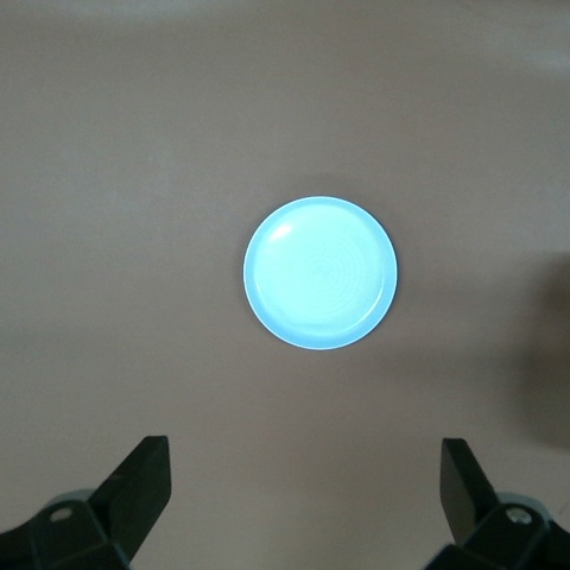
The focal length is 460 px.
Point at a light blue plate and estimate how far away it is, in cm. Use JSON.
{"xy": [321, 258], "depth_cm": 57.0}
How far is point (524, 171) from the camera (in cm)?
56.6
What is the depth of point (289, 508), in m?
0.606
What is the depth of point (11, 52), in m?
0.546
